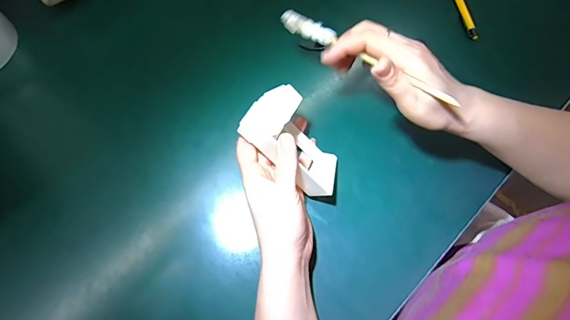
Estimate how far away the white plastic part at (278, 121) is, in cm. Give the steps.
Endpoints: (244, 114), (333, 194)
Physical size ~ 12.1 cm
Size in pixels = sqrt((333 - 244)**2 + (194 - 114)**2) = 120 px
Focal length ~ 380 px
Depth = focal length * physical size / size in pixels = 380 * 12.1 / 120 = 38.3 cm
